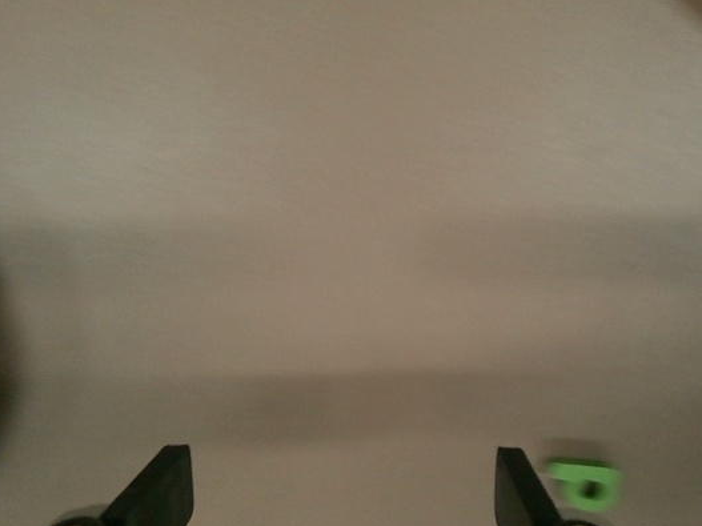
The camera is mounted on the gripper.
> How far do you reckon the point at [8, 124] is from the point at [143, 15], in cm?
Straight line: 8cm.
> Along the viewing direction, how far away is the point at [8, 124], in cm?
That's 25cm.
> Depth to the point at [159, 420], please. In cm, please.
26cm from the camera.
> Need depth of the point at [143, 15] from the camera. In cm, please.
About 24cm from the camera.
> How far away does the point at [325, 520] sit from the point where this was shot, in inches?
The depth is 10in.
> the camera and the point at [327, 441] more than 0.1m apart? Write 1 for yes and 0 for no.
1
